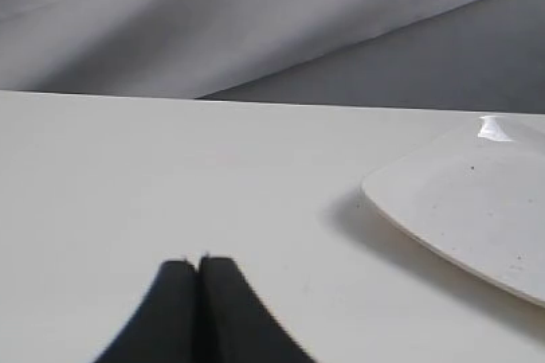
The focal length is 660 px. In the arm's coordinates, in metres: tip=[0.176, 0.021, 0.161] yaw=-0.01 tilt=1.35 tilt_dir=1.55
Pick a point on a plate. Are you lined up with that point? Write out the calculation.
Plate: at (514, 203)
Where the gripper would land if lowered straight down: below the image
Error right in the image: about 0.242 m
Error up in the image: about 0.309 m
Image right, in the arm's axes = (cos(yaw), sin(yaw)) = (cos(-0.01), sin(-0.01)) = (1.000, -0.010)
Image up, in the arm's axes = (-sin(yaw), cos(yaw)) = (0.010, 1.000)
Move = error right * image right + error up * image up = 0.242 * (1.000, -0.010) + 0.309 * (0.010, 1.000) = (0.245, 0.307) m
New position = tip + move = (0.176, 0.021) + (0.245, 0.307) = (0.421, 0.328) m
Distance to move = sqrt(0.245^2 + 0.307^2) = 0.393 m
Lined up (within 0.02 m)? 0.393 >= 0.02, so no
